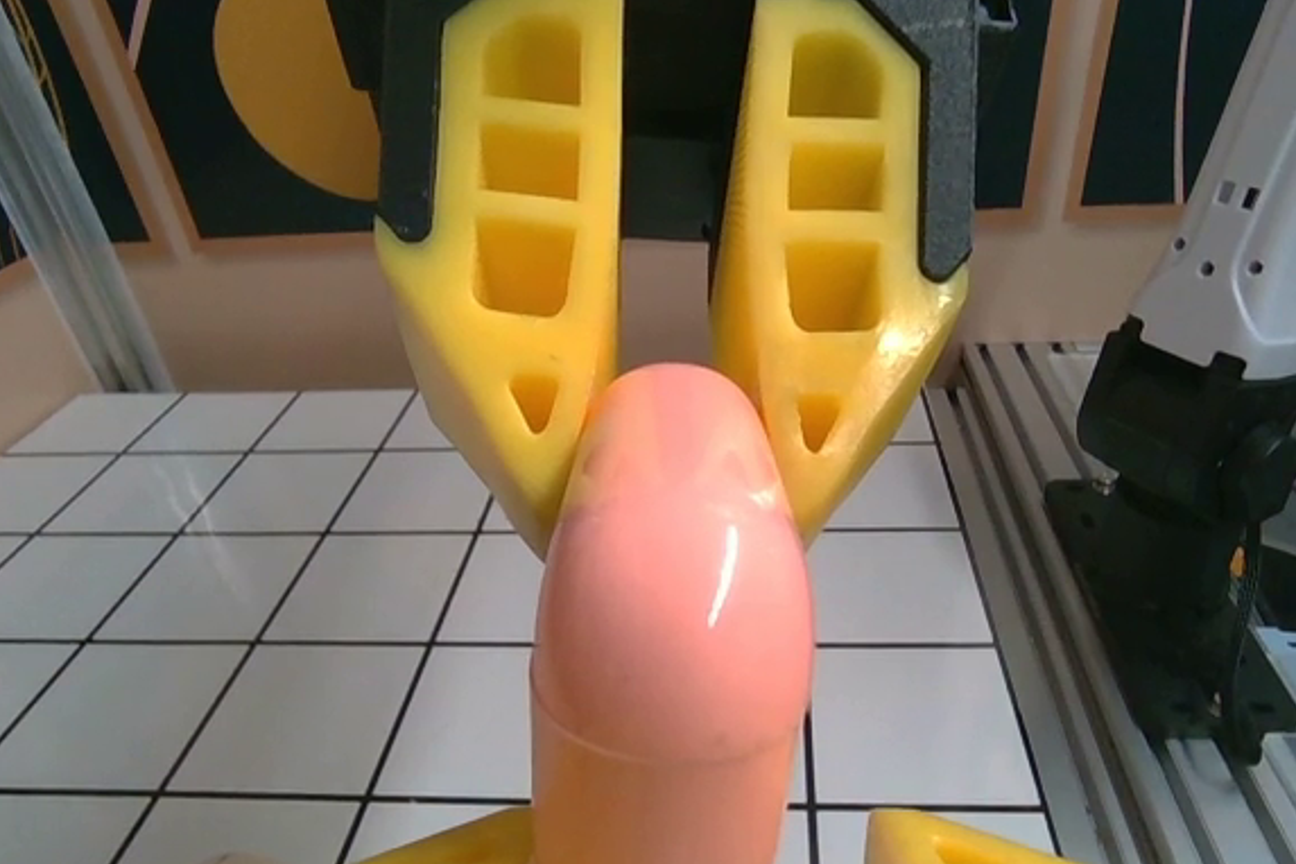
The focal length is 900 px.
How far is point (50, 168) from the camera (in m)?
0.687
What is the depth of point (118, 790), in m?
0.413
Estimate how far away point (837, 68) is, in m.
0.106
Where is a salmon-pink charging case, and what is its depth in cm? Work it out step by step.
Position in the image: (675, 611)
Opposite edges: (532, 667), (810, 667)
Size in the image = 810 - 532 = 278 px
True size: about 2.1 cm
Distance from the camera = focal length * true size / size in the image = 900 * 2.1 / 278 = 6.8 cm
